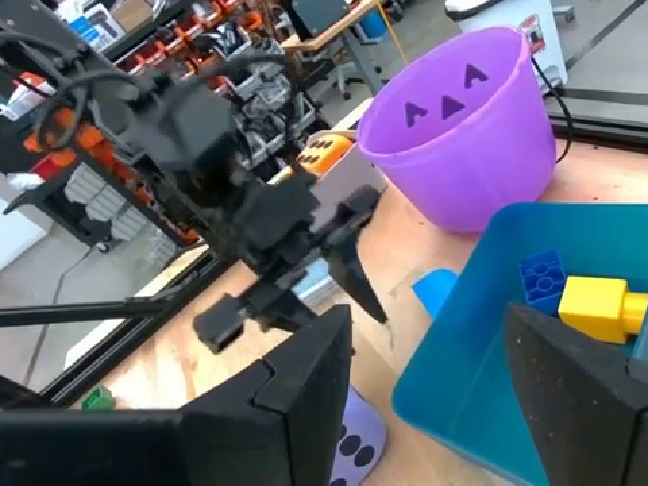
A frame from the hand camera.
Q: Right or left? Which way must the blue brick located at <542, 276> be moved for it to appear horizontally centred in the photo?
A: left
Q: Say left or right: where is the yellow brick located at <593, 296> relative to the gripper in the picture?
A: right
